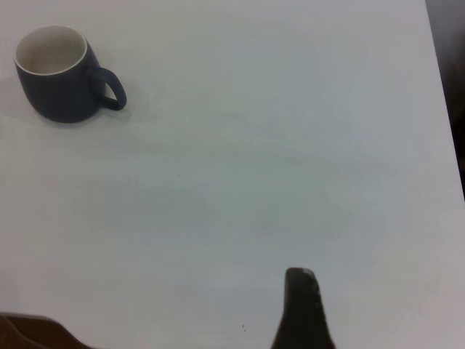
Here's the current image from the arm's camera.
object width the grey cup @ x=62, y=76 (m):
0.090
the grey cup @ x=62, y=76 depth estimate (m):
0.481
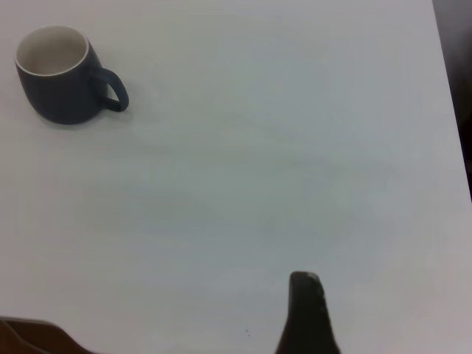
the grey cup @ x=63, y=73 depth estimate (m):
0.476
